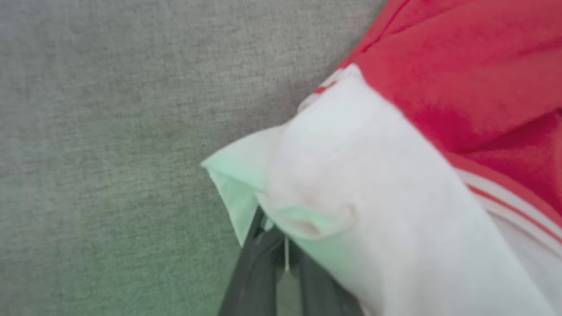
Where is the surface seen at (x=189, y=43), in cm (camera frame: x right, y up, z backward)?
(-3.4, 4.2, -10.6)

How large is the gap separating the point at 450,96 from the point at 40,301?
0.511 feet

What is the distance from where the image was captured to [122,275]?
3.89 inches

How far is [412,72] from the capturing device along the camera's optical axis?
0.11 m

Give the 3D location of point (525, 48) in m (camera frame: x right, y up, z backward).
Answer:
(0.096, 0.043, -0.111)

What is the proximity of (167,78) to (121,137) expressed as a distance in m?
0.03

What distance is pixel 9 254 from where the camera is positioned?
9.4cm

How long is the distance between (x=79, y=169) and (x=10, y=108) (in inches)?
1.24

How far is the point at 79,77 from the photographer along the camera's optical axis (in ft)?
0.33

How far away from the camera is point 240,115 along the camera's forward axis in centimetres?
10.6

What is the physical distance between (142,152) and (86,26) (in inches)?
2.00

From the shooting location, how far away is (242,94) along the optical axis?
0.349 feet

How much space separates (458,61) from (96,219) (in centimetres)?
14.3

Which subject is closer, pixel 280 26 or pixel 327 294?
pixel 327 294

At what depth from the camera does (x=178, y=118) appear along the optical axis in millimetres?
103

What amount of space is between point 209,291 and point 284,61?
8.6 centimetres

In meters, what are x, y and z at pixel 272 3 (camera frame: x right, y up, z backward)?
(-0.004, 0.060, -0.111)

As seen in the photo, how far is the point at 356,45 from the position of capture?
0.11 metres

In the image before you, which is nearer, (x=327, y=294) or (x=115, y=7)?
(x=327, y=294)

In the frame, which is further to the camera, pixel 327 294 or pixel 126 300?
pixel 126 300

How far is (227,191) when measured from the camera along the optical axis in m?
0.10
